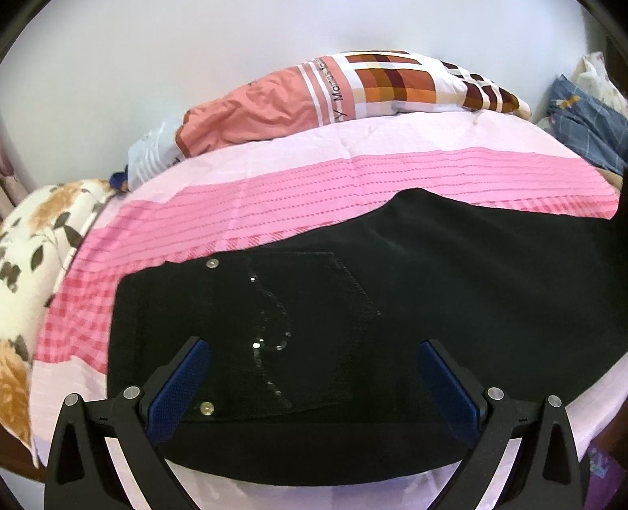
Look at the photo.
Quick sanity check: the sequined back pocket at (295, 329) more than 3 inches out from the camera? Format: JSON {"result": true}
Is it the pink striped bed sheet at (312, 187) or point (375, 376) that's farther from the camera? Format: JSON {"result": "pink striped bed sheet at (312, 187)"}
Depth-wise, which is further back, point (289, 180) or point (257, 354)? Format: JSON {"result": "point (289, 180)"}
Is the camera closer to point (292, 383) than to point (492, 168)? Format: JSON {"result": true}
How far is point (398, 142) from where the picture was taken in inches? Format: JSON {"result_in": 14.1}
